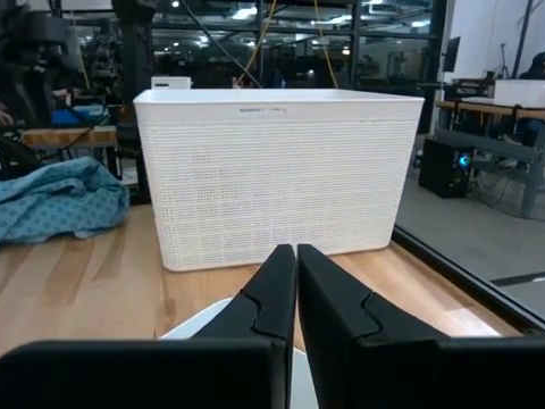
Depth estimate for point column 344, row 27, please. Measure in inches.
181.3 in
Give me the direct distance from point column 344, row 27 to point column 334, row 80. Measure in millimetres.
661 mm
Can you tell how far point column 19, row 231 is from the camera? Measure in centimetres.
53.1 cm
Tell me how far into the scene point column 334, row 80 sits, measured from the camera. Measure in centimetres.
462.1 cm
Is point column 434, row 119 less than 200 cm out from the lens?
no
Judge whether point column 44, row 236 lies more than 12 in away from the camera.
yes
